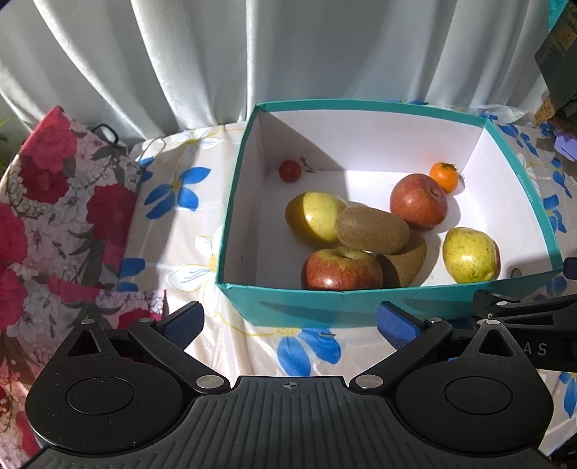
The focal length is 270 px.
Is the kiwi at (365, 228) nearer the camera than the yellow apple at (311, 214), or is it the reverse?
the kiwi
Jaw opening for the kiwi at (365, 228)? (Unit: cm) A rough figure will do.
4 cm
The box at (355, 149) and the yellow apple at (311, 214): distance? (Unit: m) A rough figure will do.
0.13 m
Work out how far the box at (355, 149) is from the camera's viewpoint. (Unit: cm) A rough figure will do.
32 cm
